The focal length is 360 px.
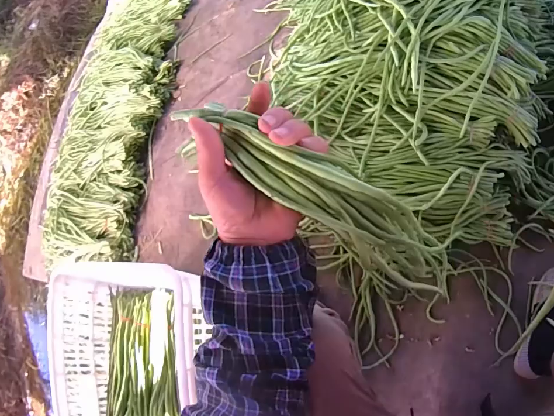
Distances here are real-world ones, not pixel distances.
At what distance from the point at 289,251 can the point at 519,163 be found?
1.789 feet

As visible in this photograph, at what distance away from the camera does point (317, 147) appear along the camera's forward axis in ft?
0.91

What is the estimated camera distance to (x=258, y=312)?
0.908 ft

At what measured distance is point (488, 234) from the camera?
0.63 m

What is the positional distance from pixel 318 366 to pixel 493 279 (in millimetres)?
512

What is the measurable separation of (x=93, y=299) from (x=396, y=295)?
71.8cm

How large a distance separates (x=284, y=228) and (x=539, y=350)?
0.56 metres

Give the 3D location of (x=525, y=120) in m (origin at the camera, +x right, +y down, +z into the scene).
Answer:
(0.436, -0.163, 0.521)

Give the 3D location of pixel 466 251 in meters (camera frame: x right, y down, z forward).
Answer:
(0.386, 0.092, 0.663)

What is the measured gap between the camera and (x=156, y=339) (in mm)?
709

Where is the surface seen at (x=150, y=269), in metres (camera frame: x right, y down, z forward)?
(-0.341, 0.156, 0.906)

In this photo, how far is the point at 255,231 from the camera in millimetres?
283

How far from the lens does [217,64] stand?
3.788 ft

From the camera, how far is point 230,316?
0.913 feet

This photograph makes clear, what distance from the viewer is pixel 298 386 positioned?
0.28 metres

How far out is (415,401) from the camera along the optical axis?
63.9 cm
